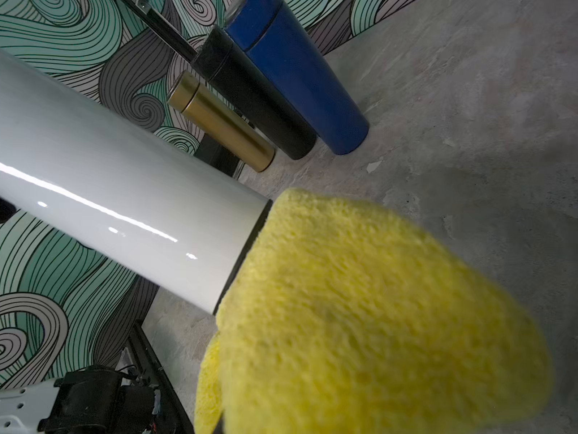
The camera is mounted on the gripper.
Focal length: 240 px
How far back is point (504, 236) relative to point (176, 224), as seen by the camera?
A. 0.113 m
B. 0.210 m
A
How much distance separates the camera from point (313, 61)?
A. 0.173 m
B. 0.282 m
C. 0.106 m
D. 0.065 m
B
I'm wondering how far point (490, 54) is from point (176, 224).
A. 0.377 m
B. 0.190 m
A
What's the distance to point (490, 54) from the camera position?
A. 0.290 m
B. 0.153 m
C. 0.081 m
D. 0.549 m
A
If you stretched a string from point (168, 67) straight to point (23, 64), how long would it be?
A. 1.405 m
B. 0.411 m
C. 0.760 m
C
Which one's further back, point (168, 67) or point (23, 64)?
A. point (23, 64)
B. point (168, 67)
B
